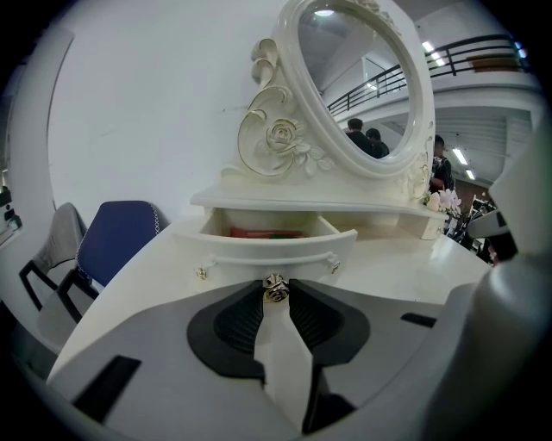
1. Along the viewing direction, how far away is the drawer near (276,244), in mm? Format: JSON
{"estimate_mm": 98}
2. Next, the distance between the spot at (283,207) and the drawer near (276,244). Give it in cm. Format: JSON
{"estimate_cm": 5.6}
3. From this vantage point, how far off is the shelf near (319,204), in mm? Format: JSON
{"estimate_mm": 153}
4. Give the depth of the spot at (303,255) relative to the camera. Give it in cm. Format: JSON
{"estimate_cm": 10.3}
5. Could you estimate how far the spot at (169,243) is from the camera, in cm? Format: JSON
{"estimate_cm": 19.0}
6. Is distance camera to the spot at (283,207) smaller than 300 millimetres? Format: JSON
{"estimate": true}
